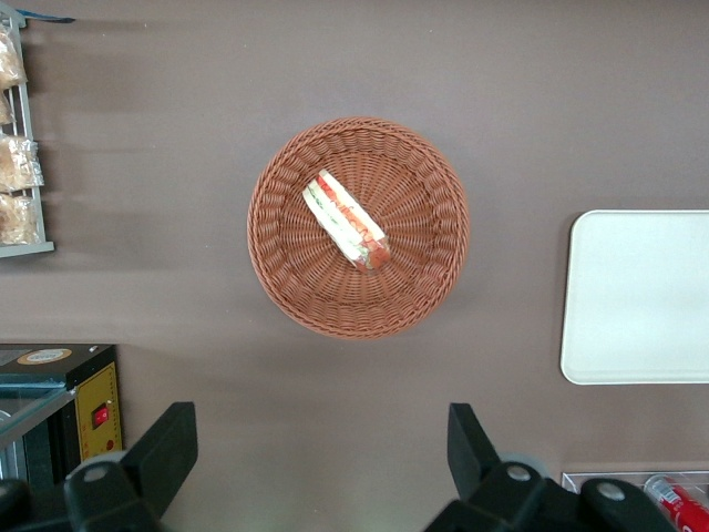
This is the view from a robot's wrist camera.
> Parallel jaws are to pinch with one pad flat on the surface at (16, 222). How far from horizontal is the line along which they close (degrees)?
76°
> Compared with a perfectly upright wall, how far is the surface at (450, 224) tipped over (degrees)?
32°
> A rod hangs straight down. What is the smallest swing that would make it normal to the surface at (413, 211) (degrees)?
3°
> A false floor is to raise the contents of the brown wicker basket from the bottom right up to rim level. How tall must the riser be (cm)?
5cm
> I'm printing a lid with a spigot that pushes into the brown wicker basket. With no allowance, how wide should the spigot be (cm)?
27cm
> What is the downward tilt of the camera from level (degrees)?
82°
